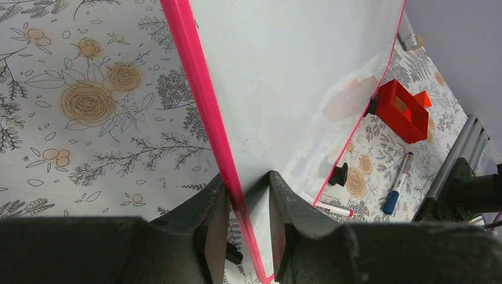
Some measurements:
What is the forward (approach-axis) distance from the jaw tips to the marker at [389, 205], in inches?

3.3 inches

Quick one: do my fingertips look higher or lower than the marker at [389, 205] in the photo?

Higher

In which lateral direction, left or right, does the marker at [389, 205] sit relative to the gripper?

Right

